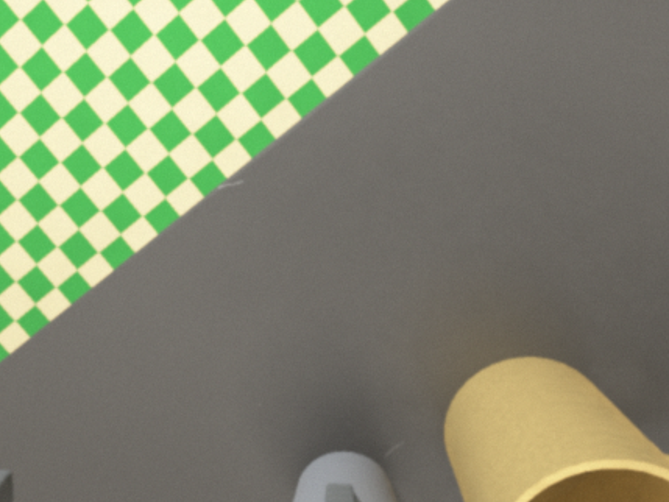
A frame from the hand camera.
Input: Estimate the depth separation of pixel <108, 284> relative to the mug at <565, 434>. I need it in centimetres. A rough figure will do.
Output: I'd say 6 cm.
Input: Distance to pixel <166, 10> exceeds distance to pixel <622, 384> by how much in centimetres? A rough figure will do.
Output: The gap is 68 cm.
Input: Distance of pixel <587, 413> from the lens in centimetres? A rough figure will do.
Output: Pixel <587, 413> sits about 22 cm away.
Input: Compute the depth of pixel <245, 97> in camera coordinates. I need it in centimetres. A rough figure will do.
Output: The depth is 99 cm.
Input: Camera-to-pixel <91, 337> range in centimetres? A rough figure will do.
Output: Roughly 27 cm.
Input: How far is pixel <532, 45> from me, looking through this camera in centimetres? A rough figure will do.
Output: The camera is 25 cm from pixel <532, 45>.
